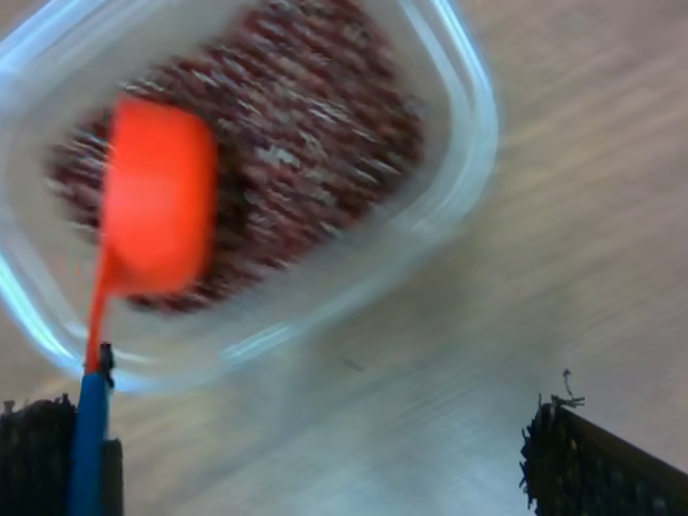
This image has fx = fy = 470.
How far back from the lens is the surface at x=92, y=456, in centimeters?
7.9 centimeters
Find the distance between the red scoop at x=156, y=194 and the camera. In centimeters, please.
13.9 centimeters
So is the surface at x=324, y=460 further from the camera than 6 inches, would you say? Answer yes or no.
yes
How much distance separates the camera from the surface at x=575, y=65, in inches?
8.0 inches
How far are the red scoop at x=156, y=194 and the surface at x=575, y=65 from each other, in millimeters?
179 millimeters
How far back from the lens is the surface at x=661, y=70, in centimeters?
20.5 centimeters
